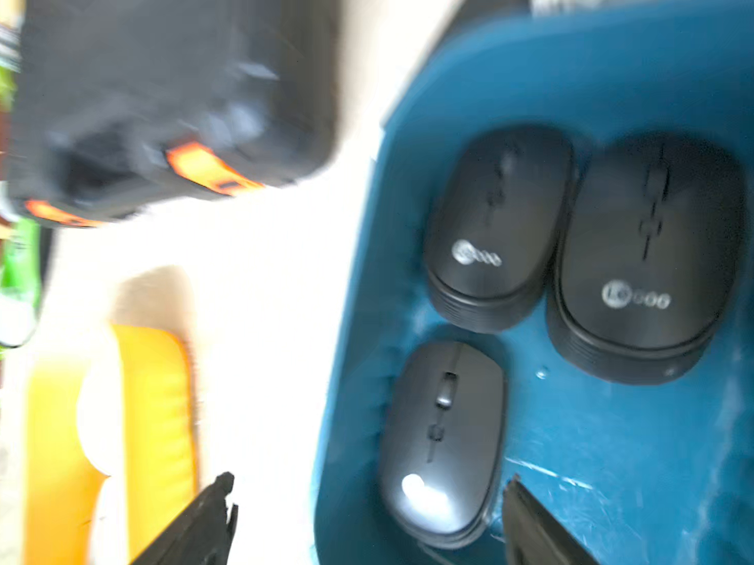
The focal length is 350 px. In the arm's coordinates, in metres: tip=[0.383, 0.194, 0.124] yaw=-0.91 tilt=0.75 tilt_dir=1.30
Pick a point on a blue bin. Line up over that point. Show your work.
Blue bin: pixel (695, 476)
Spot straight below the gripper: (443, 438)
Offset right in the picture ≈ 0.097 m
Offset up in the picture ≈ -0.009 m
Picture right, in the arm's axes = (cos(yaw), sin(yaw)) = (cos(-0.91), sin(-0.91)) = (0.614, -0.790)
Picture up, in the arm's axes = (-sin(yaw), cos(yaw)) = (0.790, 0.614)
Move = offset right · picture right + offset up · picture up = 0.097 · (0.614, -0.790) + (-0.009) · (0.790, 0.614) = (0.052, -0.082) m
New position = tip + move = (0.383, 0.194) + (0.052, -0.082) = (0.435, 0.112) m
Distance to move = √(0.052² + (-0.082)²) = 0.097 m
Lined up already (within 0.02 m)? 0.097 ≥ 0.02, so no
